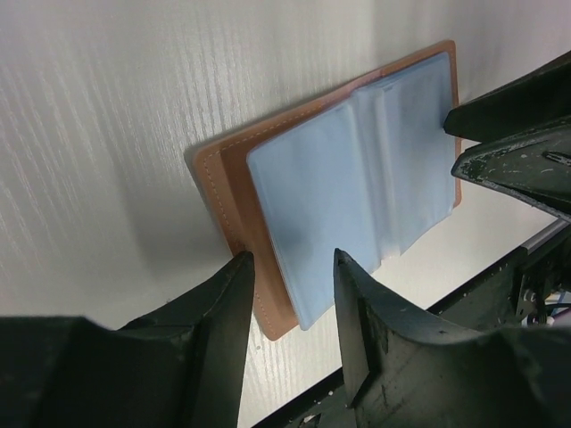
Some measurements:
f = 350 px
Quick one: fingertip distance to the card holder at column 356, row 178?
About 50 mm straight-line.
